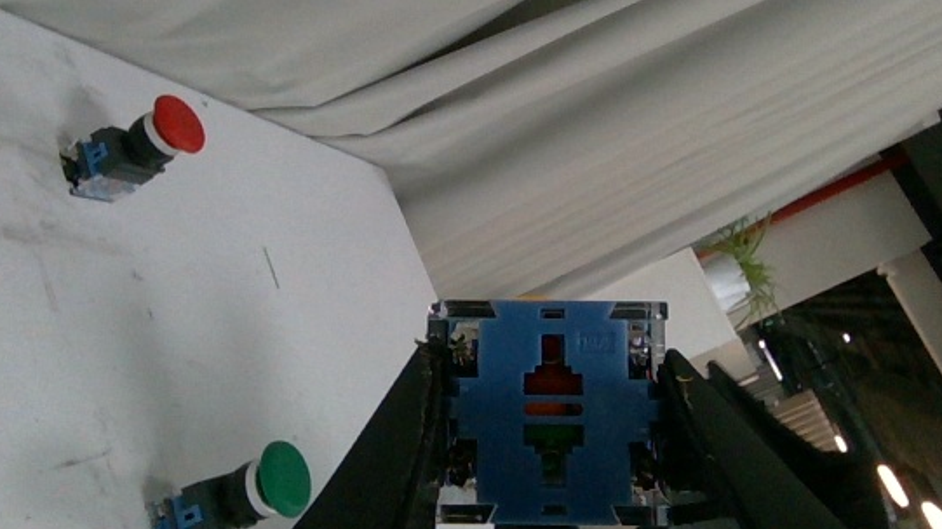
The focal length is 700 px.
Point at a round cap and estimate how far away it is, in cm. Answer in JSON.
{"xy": [281, 474], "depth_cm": 36.2}
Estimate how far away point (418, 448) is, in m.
0.077
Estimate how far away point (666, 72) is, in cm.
88.8
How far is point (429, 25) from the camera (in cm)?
60.8
